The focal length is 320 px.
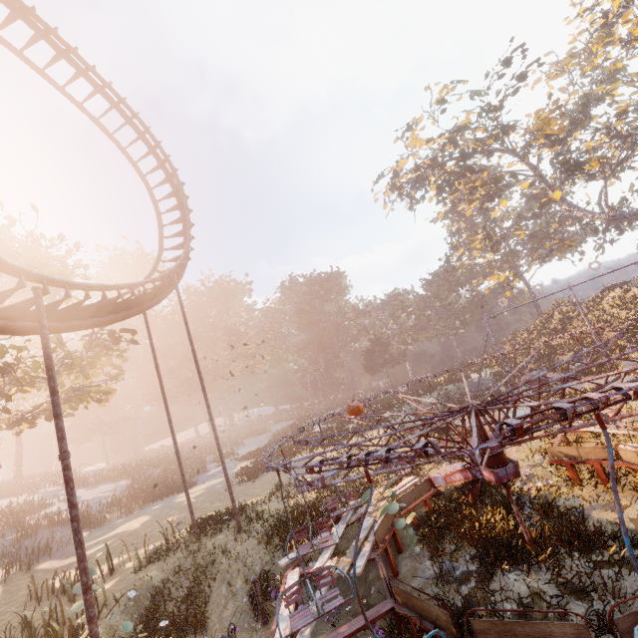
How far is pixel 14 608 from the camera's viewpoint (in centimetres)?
1313

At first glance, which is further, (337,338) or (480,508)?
(337,338)

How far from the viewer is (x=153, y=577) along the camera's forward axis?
11.6 metres

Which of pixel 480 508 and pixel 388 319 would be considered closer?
pixel 480 508

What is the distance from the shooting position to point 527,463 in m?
9.52

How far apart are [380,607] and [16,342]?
56.2 m

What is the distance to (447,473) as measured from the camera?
37.1 ft

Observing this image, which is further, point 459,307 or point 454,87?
point 459,307

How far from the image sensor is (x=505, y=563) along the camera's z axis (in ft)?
22.7

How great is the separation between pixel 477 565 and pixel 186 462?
40.2 m

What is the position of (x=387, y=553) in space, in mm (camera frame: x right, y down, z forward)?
(1789, 6152, 8359)

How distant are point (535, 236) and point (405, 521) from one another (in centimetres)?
5099

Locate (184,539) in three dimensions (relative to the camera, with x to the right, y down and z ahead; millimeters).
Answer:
(-5779, 9518, 13750)

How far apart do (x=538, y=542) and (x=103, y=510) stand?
3108cm

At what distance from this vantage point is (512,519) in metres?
8.00

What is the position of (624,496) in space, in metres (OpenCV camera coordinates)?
(7.61, 4.43, 7.95)

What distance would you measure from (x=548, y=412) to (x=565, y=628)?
15643mm

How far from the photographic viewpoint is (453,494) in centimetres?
1095

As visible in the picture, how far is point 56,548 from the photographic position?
762 inches

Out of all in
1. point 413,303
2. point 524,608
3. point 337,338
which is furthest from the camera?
point 413,303

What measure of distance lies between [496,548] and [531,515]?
1552mm

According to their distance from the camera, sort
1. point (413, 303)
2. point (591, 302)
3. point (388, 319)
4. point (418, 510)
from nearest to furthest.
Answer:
point (418, 510) < point (591, 302) < point (413, 303) < point (388, 319)

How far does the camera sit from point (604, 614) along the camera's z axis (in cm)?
542
